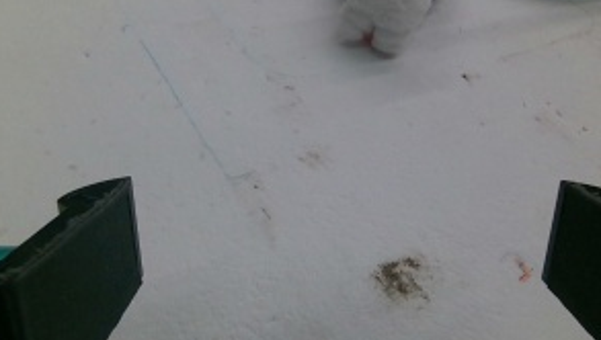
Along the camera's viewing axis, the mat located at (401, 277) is 0.18m out.
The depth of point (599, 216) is 0.08m.
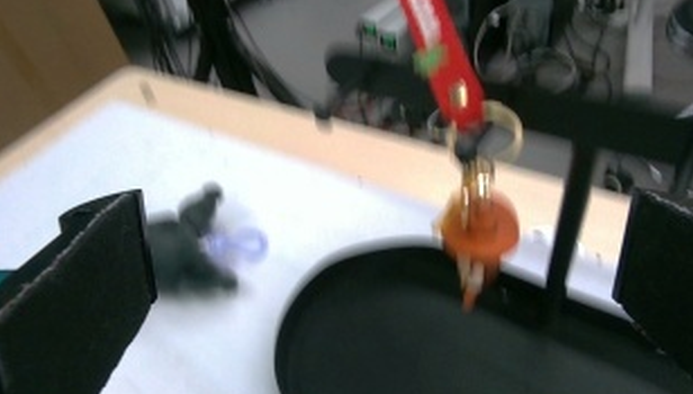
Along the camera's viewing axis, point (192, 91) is 0.64m out.
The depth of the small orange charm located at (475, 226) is 0.23m.
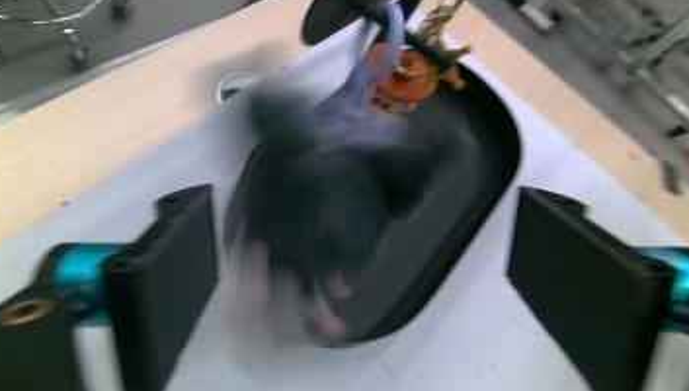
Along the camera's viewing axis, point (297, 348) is 0.26m out.
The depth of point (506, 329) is 0.33m.
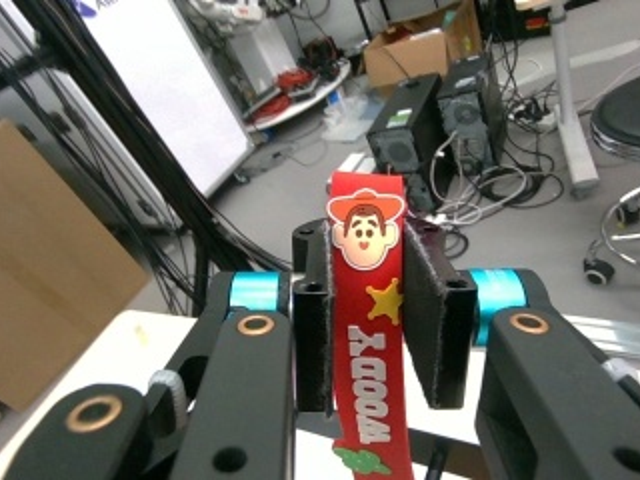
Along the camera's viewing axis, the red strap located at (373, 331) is 0.10m out.
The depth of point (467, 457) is 0.14m.
